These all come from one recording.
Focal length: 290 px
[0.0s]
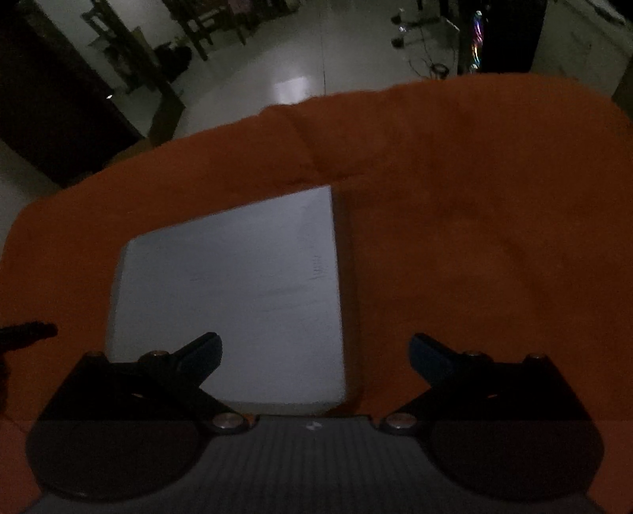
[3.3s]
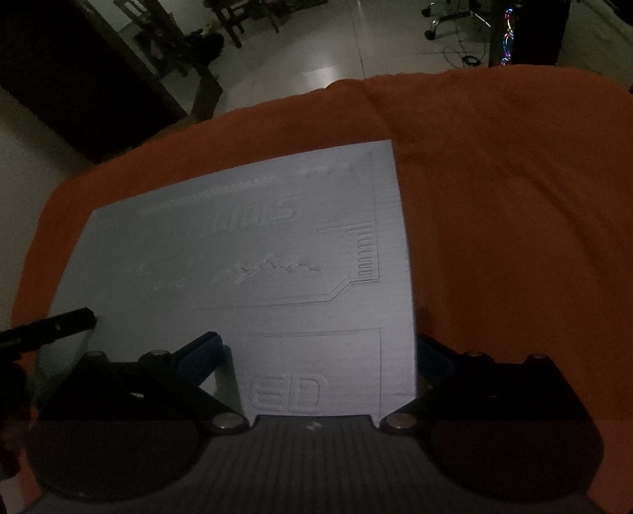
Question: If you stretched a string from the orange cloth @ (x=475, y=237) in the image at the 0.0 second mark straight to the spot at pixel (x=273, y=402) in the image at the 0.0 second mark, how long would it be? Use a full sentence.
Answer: The distance of the orange cloth @ (x=475, y=237) in the image at the 0.0 second mark from the spot at pixel (x=273, y=402) in the image at the 0.0 second mark is about 11.3 in.

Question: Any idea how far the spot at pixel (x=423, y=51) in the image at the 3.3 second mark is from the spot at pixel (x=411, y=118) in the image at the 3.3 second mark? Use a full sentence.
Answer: The Euclidean distance from the spot at pixel (x=423, y=51) in the image at the 3.3 second mark to the spot at pixel (x=411, y=118) in the image at the 3.3 second mark measures 44.1 in.

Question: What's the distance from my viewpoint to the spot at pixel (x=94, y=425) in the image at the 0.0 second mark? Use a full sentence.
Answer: The range from the camera to the spot at pixel (x=94, y=425) in the image at the 0.0 second mark is 1.7 in.

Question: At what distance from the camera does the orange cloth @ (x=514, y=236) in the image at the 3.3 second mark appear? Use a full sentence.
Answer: The orange cloth @ (x=514, y=236) in the image at the 3.3 second mark sits 11.4 in from the camera.

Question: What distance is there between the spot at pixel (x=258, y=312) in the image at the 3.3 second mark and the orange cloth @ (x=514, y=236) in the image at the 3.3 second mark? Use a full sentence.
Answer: Between the spot at pixel (x=258, y=312) in the image at the 3.3 second mark and the orange cloth @ (x=514, y=236) in the image at the 3.3 second mark, the distance is 12.2 in.

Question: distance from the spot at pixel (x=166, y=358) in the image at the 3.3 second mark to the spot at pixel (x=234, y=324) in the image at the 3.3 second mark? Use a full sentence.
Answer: From the spot at pixel (x=166, y=358) in the image at the 3.3 second mark to the spot at pixel (x=234, y=324) in the image at the 3.3 second mark it is 1.8 in.

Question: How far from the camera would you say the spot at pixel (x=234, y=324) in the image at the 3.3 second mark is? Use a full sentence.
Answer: The spot at pixel (x=234, y=324) in the image at the 3.3 second mark is at a depth of 5.0 in.

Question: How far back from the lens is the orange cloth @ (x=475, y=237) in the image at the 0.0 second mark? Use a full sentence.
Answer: The orange cloth @ (x=475, y=237) in the image at the 0.0 second mark sits 12.2 in from the camera.

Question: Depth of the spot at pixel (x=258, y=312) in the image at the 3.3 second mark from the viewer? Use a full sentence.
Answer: Looking through the camera, the spot at pixel (x=258, y=312) in the image at the 3.3 second mark is about 5.0 in away.

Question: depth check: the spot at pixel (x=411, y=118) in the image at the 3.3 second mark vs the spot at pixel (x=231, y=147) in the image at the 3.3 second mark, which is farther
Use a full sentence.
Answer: Of the spot at pixel (x=411, y=118) in the image at the 3.3 second mark and the spot at pixel (x=231, y=147) in the image at the 3.3 second mark, the more distant from the viewpoint is the spot at pixel (x=231, y=147) in the image at the 3.3 second mark.

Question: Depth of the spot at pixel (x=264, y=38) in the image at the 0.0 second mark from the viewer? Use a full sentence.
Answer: The camera is separated from the spot at pixel (x=264, y=38) in the image at the 0.0 second mark by 60.6 in.

